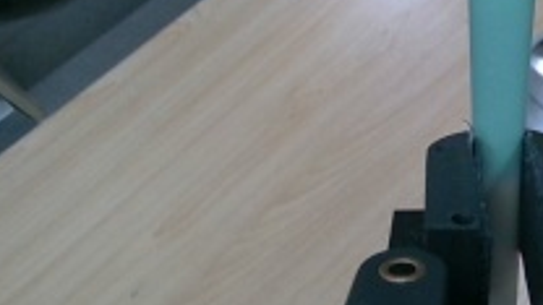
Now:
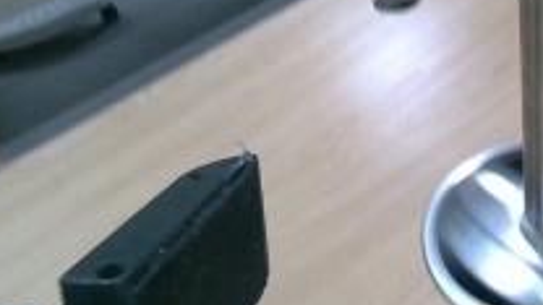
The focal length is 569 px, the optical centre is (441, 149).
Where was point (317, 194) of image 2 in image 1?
[385, 89]
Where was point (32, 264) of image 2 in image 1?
[131, 179]
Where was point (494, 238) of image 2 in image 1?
out of view
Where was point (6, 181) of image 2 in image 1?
[83, 108]
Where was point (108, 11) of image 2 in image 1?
out of view
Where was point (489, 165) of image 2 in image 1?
out of view
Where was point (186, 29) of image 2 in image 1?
out of view
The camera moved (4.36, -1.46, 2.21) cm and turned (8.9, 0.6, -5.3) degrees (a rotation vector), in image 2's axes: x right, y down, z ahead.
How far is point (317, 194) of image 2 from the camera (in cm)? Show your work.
In image 1: (385, 89)
Lens distortion: small
Without the rotation = (385, 89) rotated by (-8.9, -0.6, 5.3) degrees = (381, 172)
Disparity in x = 381 - 317 = 64 px
Pixels from centre = 381 - 441 = -60 px
Depth = (focal length * move right - pixels from centre * move ahead) / disparity = (569 * 4.36 - (-60) * 2.21) / 64 = (2480.84 - (-132.6)) / 64 = 2613.44 / 64 = 40.8 cm
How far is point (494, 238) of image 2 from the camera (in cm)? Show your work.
In image 1: out of view, so can't triangulate
Depth by eye ≈ 35.6 cm
